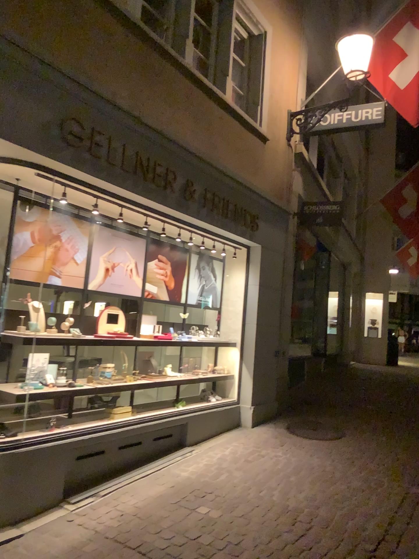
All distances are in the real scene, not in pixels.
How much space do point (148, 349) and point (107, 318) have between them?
2.30ft

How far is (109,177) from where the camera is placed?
145 inches

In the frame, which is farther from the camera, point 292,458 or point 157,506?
point 292,458

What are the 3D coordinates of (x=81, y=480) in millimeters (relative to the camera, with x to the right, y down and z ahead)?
(-1017, 1644, 3695)

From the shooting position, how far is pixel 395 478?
4211mm

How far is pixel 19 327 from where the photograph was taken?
3.62 m

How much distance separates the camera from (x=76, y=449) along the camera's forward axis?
3.64 meters

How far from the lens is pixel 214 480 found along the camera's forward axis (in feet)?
12.9

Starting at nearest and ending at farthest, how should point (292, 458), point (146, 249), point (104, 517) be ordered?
1. point (104, 517)
2. point (292, 458)
3. point (146, 249)

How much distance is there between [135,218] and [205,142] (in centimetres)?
118

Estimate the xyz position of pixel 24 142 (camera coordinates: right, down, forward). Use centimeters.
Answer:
(-121, -86, 305)

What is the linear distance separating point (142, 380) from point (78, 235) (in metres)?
1.55

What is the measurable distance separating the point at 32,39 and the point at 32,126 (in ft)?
1.89

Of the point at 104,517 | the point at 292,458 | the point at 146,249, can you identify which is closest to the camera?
the point at 104,517

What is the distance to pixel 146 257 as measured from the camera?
4902 mm

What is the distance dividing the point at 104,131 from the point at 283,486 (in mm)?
3219

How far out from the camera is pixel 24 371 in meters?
3.73

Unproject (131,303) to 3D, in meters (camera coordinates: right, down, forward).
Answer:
(-0.80, 0.31, 4.75)

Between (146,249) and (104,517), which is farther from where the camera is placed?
(146,249)

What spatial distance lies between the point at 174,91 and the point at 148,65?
42cm

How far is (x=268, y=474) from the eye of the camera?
411 cm

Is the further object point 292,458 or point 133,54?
point 292,458

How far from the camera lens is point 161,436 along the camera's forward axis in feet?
14.9
